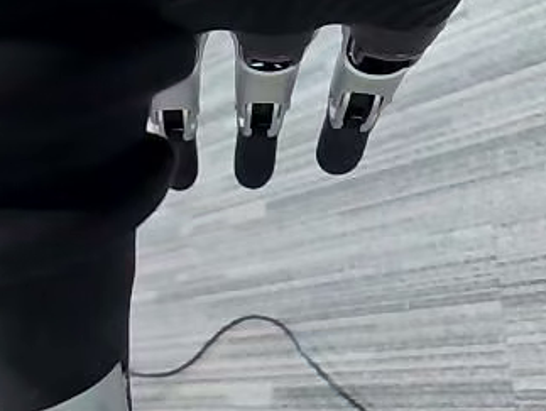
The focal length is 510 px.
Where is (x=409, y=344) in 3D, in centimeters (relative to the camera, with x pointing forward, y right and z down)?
(71.3, 18.3, 18.9)

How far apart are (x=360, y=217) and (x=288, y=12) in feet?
2.588

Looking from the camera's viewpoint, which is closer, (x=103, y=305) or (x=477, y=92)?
(x=103, y=305)

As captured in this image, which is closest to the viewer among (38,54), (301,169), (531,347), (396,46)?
(38,54)

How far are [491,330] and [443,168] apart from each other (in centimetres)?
25.4

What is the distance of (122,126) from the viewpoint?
0.053 meters

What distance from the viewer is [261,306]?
847mm

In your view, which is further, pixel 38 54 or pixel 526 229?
pixel 526 229

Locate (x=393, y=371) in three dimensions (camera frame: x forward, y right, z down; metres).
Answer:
(0.704, 0.161, 0.225)

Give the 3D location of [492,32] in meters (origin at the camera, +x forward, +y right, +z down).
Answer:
(0.902, 0.327, -0.257)

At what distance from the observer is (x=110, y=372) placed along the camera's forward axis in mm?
70

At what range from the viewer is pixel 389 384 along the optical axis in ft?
2.288

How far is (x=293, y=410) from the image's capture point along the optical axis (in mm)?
734

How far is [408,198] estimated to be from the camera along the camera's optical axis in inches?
32.49

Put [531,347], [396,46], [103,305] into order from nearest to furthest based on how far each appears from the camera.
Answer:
[103,305] → [396,46] → [531,347]

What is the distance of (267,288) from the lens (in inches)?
33.77

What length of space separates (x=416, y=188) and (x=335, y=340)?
0.259 metres

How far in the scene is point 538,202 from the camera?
2.415 ft

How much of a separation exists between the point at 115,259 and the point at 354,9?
4.5 centimetres

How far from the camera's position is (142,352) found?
2.994 feet

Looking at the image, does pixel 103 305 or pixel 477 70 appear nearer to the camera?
pixel 103 305

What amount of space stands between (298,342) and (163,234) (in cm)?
39.3

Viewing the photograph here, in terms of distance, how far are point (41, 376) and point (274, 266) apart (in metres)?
0.814
